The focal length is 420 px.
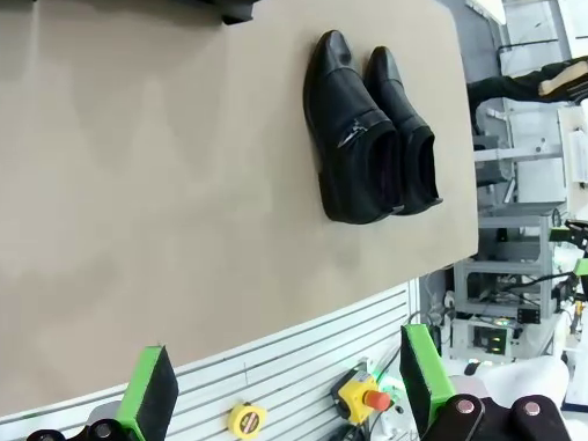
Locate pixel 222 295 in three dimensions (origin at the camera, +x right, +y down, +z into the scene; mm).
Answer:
(-80, 85, 465)

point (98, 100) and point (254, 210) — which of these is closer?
point (98, 100)

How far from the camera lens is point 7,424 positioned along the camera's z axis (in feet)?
1.30

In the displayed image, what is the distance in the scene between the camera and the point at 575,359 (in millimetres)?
2154

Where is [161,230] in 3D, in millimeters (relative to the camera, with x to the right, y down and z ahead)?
(-135, 10, 415)

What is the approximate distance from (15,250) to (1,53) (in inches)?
7.12

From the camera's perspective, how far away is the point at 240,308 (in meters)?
0.48

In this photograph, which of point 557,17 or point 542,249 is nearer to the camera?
point 542,249

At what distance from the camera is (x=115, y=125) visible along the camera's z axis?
37.9cm

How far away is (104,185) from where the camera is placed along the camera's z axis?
374 millimetres

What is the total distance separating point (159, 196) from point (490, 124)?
3.49m

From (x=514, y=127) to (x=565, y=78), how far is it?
1312 millimetres

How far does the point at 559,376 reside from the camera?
68.6 cm

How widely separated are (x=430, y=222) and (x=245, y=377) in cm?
44.1

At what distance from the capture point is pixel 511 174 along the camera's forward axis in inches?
128.61

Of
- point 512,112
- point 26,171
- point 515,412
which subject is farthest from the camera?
point 512,112

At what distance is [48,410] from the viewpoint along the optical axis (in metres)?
0.44

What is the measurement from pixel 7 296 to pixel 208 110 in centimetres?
28.7

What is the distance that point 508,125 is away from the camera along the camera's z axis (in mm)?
3450

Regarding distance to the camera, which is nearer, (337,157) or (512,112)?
(337,157)

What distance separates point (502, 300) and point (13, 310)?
9.396 feet

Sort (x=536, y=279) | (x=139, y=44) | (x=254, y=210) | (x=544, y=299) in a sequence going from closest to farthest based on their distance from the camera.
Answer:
(x=139, y=44) < (x=254, y=210) < (x=544, y=299) < (x=536, y=279)

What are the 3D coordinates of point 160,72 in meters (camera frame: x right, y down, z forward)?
(-0.140, -0.157, 0.411)
